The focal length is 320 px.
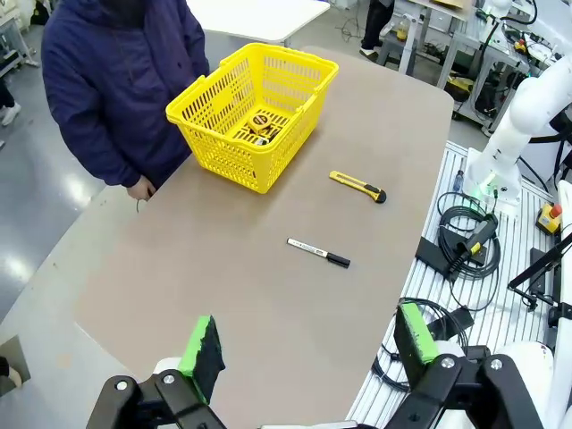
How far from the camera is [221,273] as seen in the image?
2.081 ft

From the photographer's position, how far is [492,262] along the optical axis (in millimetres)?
793

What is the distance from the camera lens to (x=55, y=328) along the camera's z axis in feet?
4.417

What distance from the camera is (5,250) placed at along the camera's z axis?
160.7 cm

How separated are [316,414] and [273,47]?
830 mm

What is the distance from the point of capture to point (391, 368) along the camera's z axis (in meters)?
0.656

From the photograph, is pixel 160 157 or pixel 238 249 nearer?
pixel 238 249

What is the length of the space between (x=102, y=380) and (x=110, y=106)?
124.9cm

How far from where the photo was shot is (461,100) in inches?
88.47

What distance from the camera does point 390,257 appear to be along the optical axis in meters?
0.657

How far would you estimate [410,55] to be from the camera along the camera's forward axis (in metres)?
2.138

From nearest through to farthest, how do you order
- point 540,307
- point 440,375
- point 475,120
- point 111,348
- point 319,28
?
point 440,375 < point 111,348 < point 540,307 < point 475,120 < point 319,28

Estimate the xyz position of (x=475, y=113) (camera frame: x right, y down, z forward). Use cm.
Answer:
(150.3, -81.8, 216.8)

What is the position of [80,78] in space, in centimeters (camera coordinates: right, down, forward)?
(-48.4, -33.0, 61.1)

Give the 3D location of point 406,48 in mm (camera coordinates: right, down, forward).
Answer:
(847, -1178, 1945)

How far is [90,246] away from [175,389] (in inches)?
74.60

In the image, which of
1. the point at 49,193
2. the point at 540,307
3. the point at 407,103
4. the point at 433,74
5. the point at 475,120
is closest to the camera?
the point at 540,307

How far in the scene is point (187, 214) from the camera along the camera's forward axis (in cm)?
70.9

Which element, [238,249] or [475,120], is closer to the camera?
[238,249]

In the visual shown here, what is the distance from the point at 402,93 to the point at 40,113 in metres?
3.143

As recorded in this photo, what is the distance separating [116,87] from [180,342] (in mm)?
619

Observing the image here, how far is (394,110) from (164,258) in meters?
0.773

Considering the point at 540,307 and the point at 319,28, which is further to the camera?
the point at 319,28
